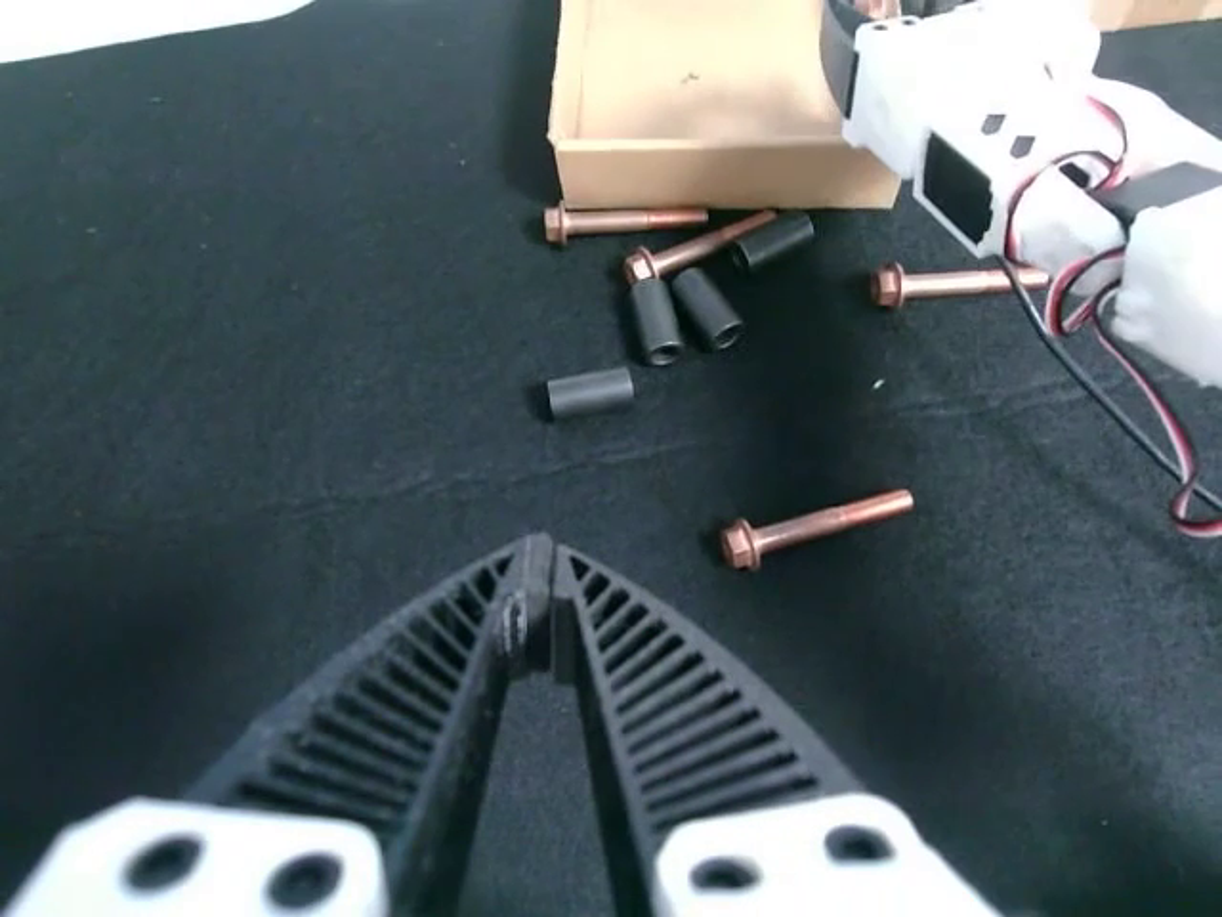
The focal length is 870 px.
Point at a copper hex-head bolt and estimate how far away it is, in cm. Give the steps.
Position in the image: (562, 220)
Edges: (545, 222), (705, 222)
Span in the image = 705 - 545 = 160 px
Actual span ~ 7.0 cm
Distance = focal length * actual span / span in the image = 870 * 7.0 / 160 = 38.1 cm
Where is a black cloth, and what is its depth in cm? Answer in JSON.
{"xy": [291, 310], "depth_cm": 37.4}
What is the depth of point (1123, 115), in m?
0.240
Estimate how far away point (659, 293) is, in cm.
35.7
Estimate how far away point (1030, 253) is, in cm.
25.0
